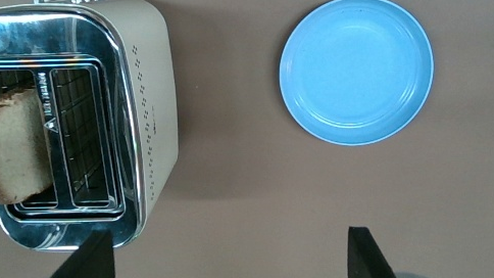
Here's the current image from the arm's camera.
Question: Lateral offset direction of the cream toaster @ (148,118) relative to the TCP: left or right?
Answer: Left.

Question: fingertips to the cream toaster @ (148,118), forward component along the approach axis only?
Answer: 24.7cm.

